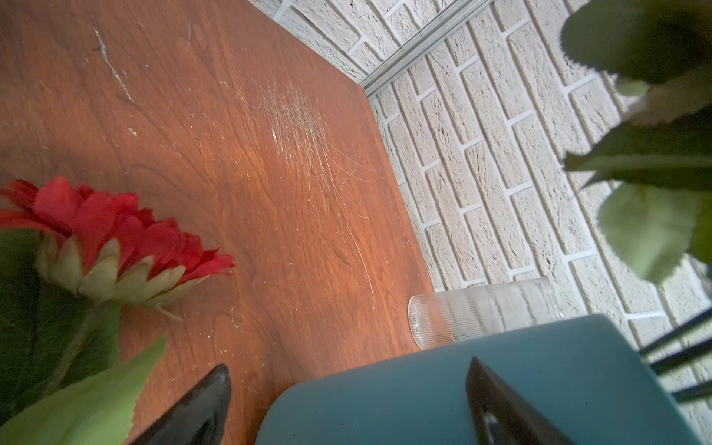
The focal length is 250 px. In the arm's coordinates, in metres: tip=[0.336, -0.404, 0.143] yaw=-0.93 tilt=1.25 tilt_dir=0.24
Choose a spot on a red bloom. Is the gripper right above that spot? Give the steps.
Red bloom: at (117, 255)
Going straight down, the gripper lands at: (198, 394)
Gap right in the picture: about -0.074 m
Gap up in the picture: about 0.043 m
Picture right, in the arm's axes = (cos(yaw), sin(yaw)) = (cos(-0.93), sin(-0.93)) = (0.598, -0.802)
Picture up, in the arm's axes = (-sin(yaw), cos(yaw)) = (0.802, 0.598)
Move = gap right * picture right + gap up * picture up = -0.074 * (0.598, -0.802) + 0.043 * (0.802, 0.598) = (-0.010, 0.085) m
Target = tip + move = (0.336, -0.404) + (-0.010, 0.085) = (0.326, -0.319) m
Distance to move = sqrt((-0.010)^2 + 0.085^2) = 0.086 m
Lined up (within 0.02 m)? 0.086 >= 0.02, so no
